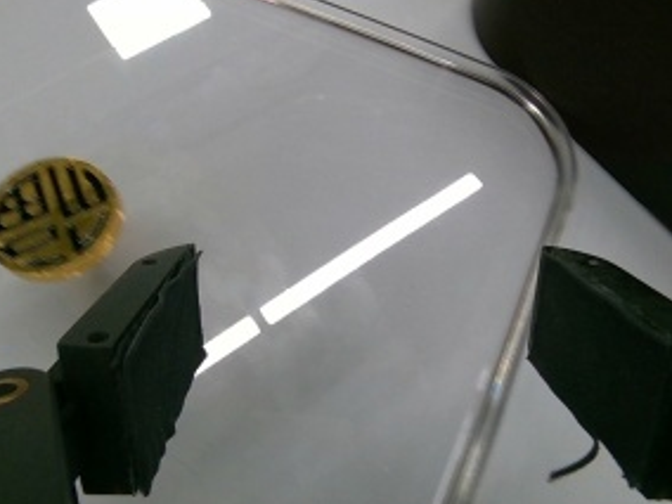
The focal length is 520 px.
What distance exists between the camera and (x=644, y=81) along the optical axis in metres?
0.15

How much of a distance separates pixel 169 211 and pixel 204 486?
0.276ft

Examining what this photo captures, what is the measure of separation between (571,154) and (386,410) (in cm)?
11.0

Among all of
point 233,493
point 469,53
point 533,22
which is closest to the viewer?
point 233,493

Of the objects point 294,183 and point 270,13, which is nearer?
point 294,183

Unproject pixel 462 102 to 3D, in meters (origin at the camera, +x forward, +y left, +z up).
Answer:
(0.188, -0.046, 0.054)

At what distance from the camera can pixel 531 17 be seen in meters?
0.17

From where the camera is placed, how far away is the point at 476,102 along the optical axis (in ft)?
0.62

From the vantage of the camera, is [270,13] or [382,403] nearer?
[382,403]

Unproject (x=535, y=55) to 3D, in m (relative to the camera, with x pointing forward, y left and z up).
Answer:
(0.177, -0.068, 0.067)

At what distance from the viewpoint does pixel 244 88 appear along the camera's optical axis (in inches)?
7.39

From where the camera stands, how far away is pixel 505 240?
0.17 metres

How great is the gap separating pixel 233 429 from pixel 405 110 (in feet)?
0.40

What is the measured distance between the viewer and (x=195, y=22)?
19.9 centimetres

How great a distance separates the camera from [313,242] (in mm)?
165

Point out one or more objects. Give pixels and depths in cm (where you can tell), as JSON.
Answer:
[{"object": "gold sticker", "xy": [50, 218], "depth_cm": 12.9}, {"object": "clear lid", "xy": [318, 133]}]

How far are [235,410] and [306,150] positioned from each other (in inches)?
3.50

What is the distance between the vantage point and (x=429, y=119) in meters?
0.18
